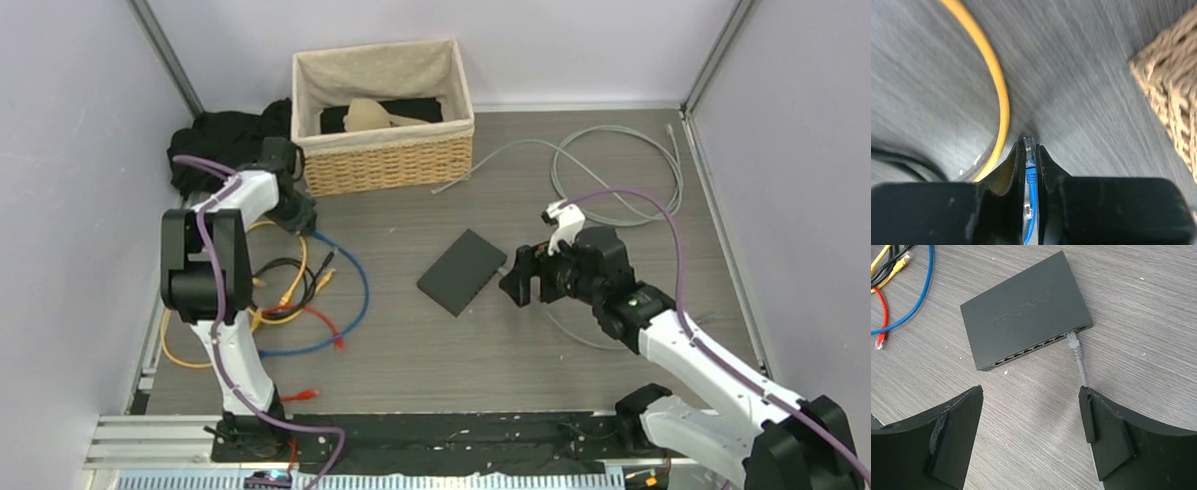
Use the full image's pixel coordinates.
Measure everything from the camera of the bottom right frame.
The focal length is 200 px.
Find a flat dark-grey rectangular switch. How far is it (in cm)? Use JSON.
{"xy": [1023, 311], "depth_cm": 25.1}
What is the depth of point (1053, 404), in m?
0.252
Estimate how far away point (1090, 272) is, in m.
0.255
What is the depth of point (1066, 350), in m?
0.254
